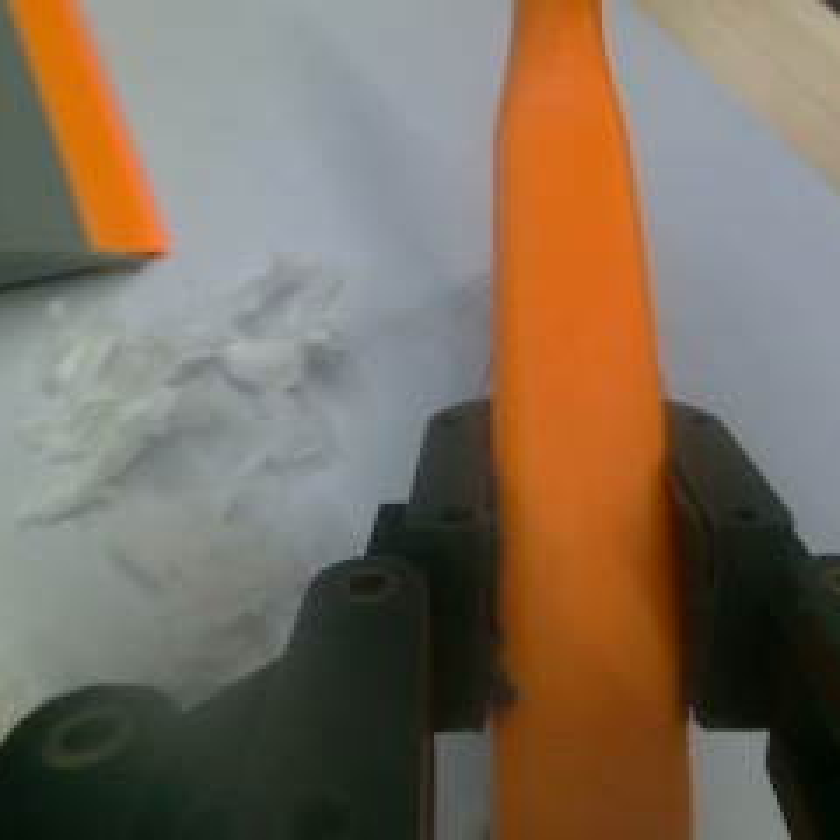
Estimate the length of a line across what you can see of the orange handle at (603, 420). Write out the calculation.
True size ≈ 2.0 cm
Edge pixels: (495, 420), (663, 420)
Size in the image = 663 − 495 = 168 px
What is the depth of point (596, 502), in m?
0.084
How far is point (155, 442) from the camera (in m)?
0.161
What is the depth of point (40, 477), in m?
0.155
